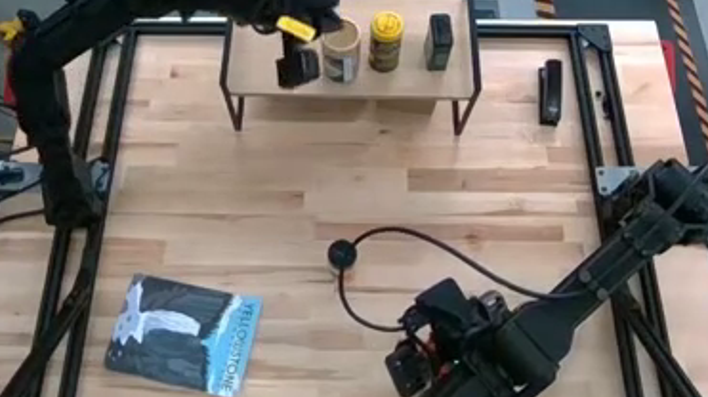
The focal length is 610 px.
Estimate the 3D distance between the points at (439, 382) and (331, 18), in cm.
44.0
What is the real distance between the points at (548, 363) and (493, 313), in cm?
19.3
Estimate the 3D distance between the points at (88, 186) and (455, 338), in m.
0.570
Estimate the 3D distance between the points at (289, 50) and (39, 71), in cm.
26.3
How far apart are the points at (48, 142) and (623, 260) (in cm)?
68.4
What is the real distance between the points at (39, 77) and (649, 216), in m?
0.646
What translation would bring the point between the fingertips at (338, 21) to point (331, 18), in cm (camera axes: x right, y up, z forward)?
-1.0, 0.3, -1.1
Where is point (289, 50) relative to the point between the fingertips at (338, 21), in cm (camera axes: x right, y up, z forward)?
-5.6, -4.7, -8.9
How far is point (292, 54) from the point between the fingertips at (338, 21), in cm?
11.9
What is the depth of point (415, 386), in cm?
72.9
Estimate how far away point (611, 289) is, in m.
0.602
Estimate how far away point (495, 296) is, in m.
0.789
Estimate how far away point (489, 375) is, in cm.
62.7
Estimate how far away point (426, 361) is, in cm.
74.5
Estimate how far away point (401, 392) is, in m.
0.726
